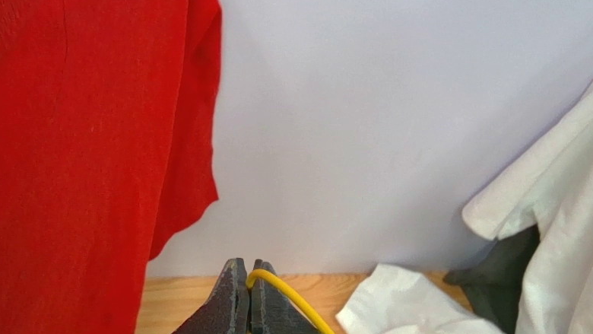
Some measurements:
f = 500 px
lens-to-pixel (289, 33) distance = 33.9 centimetres
pixel (109, 284) distance to camera = 29.1 centimetres
distance from camera to pixel (254, 24) = 32.9 centimetres
camera-to-pixel (150, 238) distance = 31.4 centimetres
pixel (112, 36) or pixel (371, 10) farther away = pixel (371, 10)
pixel (474, 42) range from camera = 37.7 centimetres
